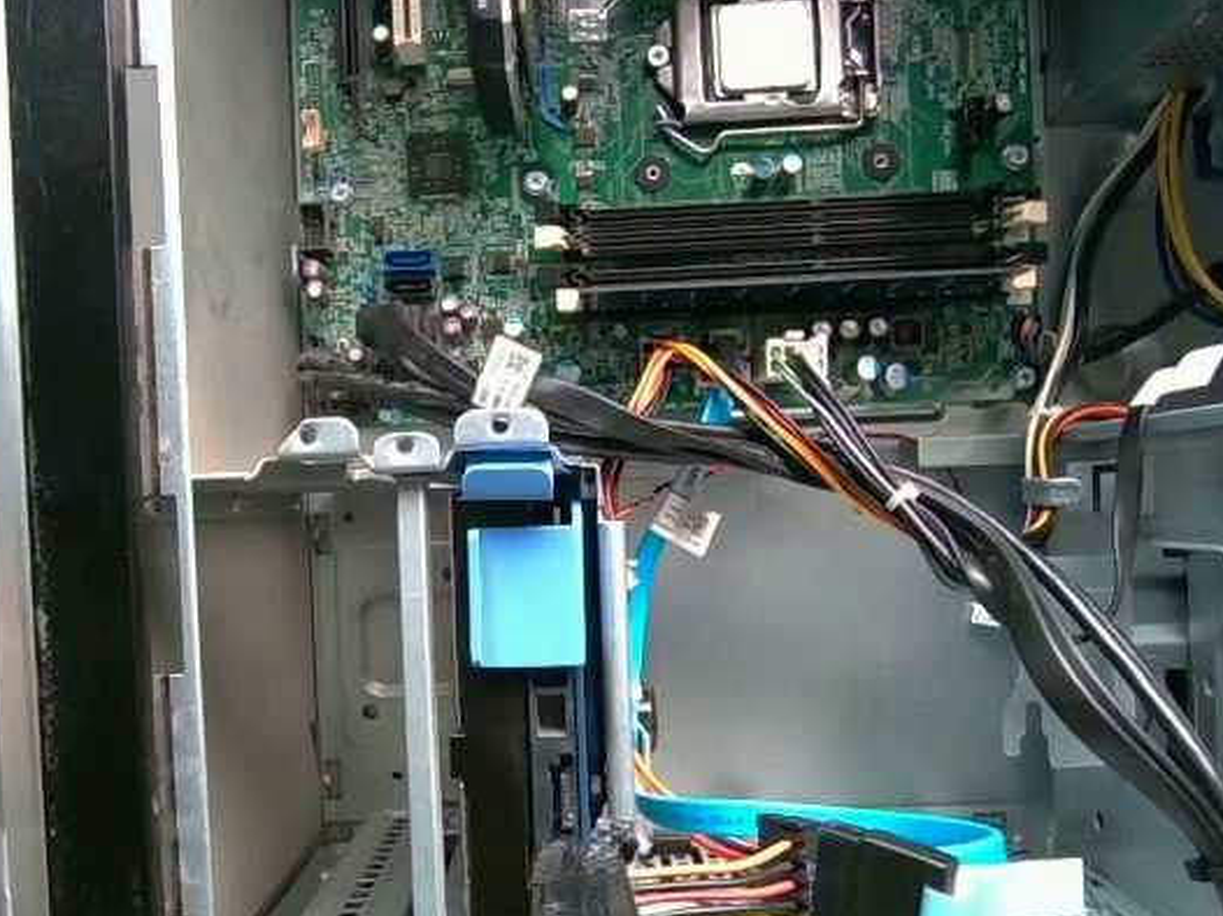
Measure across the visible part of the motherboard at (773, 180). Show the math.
Real span ≈ 24.4 cm
Opposite edges: (301, 180), (1035, 180)
Span in the image = 1035 - 301 = 734 px
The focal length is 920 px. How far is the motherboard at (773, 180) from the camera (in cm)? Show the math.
Depth = focal length × real span / span in the image = 920 × 24.4 / 734 = 30.6 cm
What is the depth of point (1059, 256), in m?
0.305
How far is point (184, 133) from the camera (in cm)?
23.0
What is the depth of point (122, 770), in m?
0.157
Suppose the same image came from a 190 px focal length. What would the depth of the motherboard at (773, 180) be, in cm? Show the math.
Depth = focal length × real span / span in the image = 190 × 24.4 / 734 = 6.3 cm
